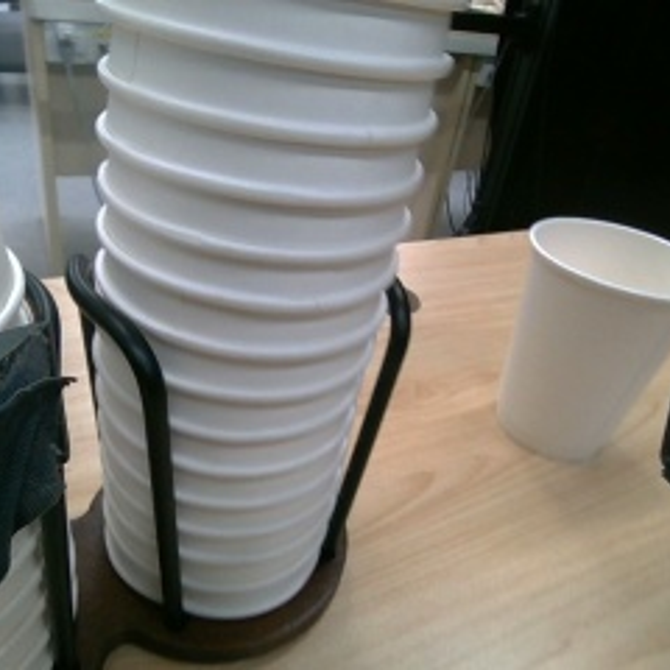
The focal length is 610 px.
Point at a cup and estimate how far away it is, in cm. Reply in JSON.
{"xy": [621, 288], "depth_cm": 26.1}
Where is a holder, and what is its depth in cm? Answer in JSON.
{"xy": [121, 618], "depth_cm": 21.1}
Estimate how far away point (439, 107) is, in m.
1.822
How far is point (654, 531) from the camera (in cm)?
29.1
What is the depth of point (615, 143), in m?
1.278
